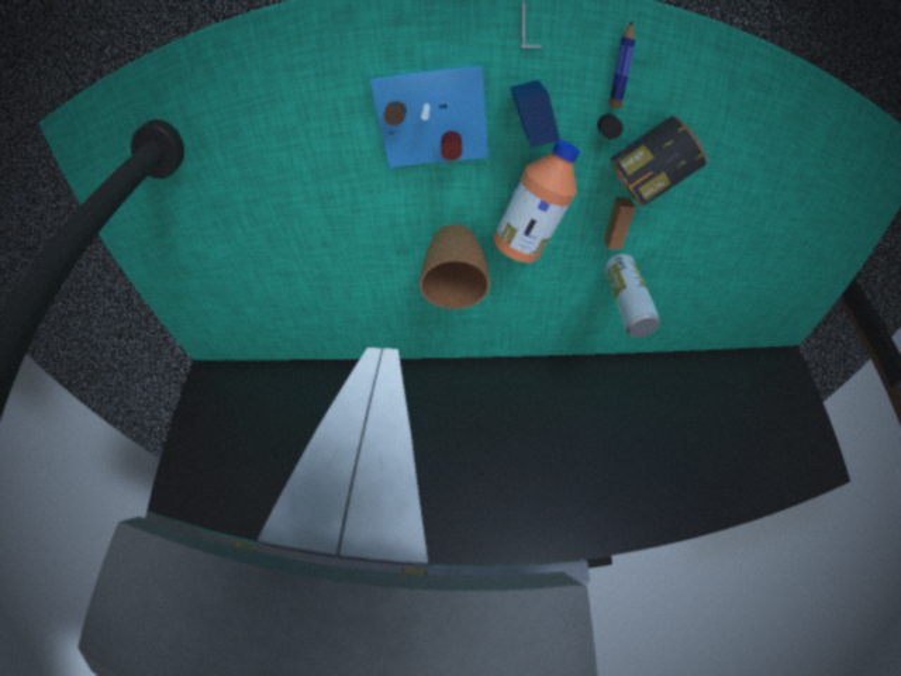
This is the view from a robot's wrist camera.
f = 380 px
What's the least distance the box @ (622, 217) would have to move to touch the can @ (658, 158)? approximately 0.8 in
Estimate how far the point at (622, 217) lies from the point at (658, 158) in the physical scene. approximately 4.8 in
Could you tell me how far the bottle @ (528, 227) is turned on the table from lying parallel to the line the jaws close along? approximately 76 degrees
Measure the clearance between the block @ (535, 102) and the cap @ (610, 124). approximately 2.3 in
